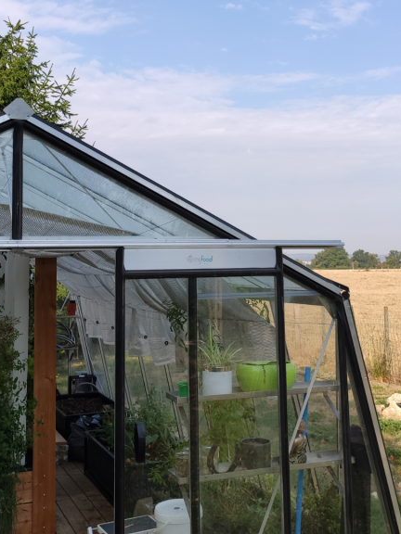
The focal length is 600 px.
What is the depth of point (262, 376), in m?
3.633
